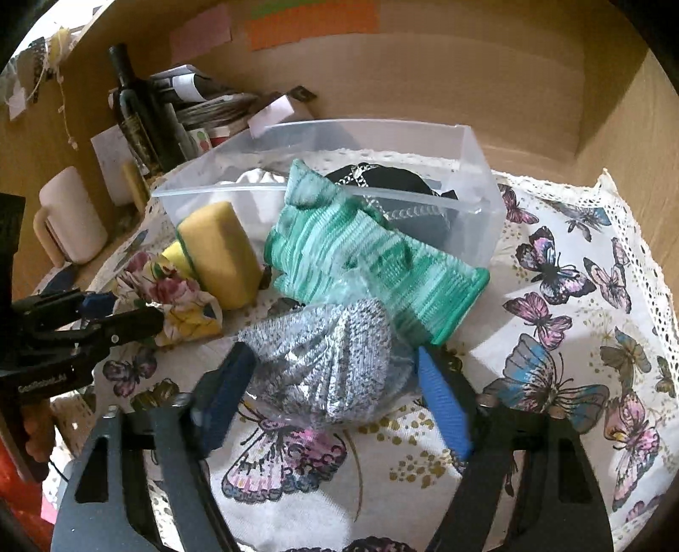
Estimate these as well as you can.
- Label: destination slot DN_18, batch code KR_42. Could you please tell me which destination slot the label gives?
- Slot DN_18
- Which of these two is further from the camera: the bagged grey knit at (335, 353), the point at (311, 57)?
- the point at (311, 57)
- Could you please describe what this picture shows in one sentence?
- A gripper is positioned around a grey knitted item in clear plastic, on a butterfly-patterned cloth with a green knitted item, a clear plastic bin and other household things nearby.
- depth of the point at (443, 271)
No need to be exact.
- 11 cm
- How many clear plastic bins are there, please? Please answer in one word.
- One
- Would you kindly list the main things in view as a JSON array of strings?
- ["grey knitted item in clear plastic", "green striped knitted item", "clear plastic bin", "yellow sponge-like block", "floral fabric bundle", "dark bottle", "pale mug", "butterfly-patterned cloth", "stack of papers", "black grippers"]
